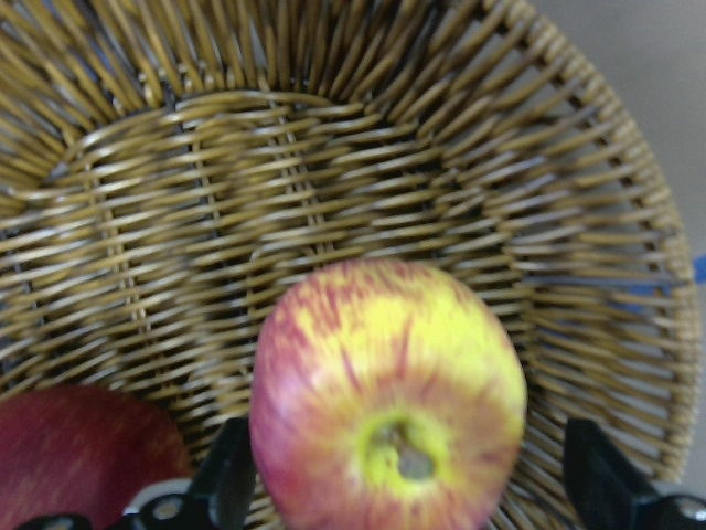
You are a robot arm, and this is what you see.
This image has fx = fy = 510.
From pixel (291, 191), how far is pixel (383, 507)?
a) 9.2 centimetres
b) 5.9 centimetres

a)

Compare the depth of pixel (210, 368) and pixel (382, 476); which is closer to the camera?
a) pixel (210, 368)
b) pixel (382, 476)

b)

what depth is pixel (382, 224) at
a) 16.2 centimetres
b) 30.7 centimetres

a)

